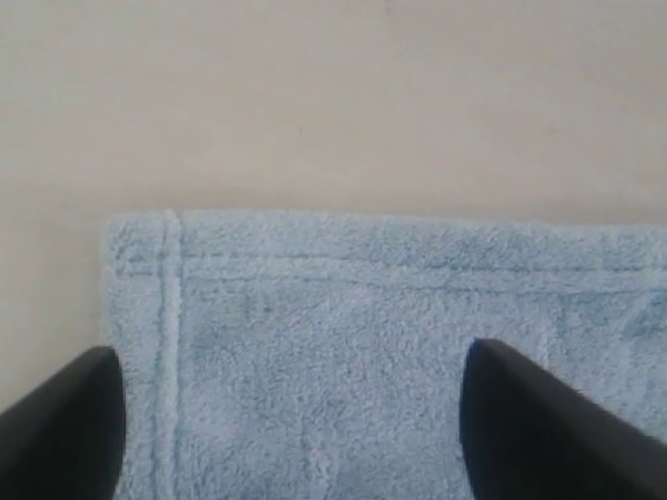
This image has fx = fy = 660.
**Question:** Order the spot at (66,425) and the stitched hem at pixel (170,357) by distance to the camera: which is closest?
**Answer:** spot at (66,425)

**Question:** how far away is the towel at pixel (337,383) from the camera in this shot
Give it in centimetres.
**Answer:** 19.9

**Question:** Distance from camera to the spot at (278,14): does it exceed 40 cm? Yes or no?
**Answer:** no

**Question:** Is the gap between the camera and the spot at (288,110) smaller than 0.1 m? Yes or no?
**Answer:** no

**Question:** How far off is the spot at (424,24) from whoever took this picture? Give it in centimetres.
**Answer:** 24.2

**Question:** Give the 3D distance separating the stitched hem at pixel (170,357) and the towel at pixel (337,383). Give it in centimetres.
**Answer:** 5.1

